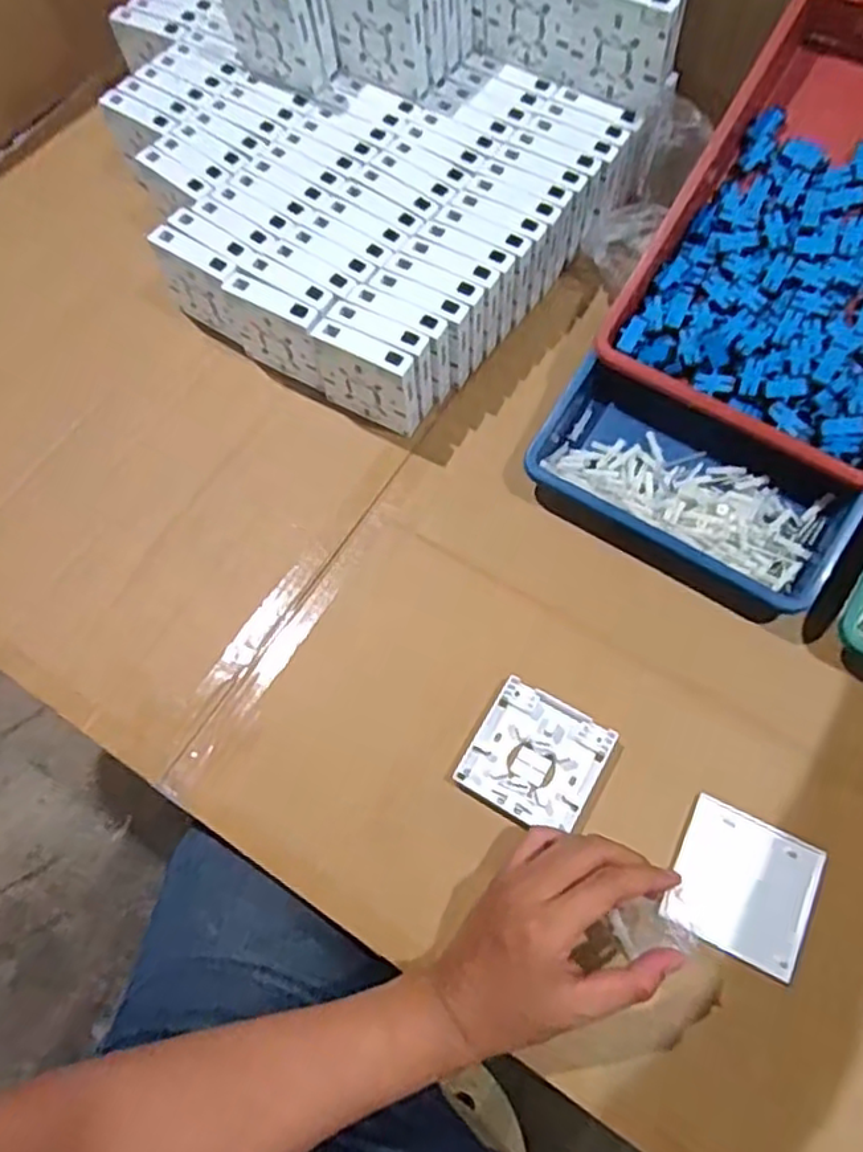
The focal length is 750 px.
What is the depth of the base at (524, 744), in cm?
52.9
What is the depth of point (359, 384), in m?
0.612
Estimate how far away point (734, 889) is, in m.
0.484
